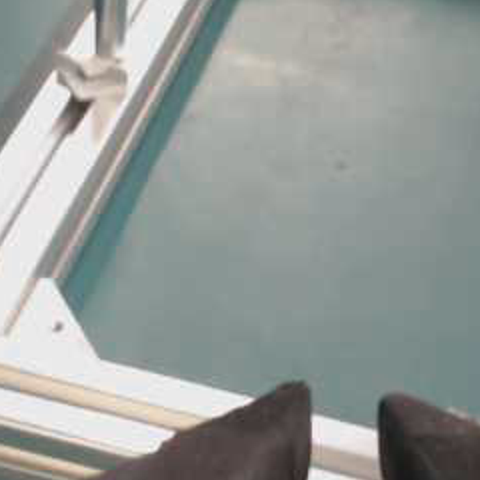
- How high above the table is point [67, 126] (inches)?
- 0.8 in.
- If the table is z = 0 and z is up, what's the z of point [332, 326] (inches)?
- 0.0 in.
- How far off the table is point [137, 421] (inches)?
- 0.8 in.
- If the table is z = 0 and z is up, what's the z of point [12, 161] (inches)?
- 1.0 in.
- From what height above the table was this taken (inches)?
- 12.0 in.
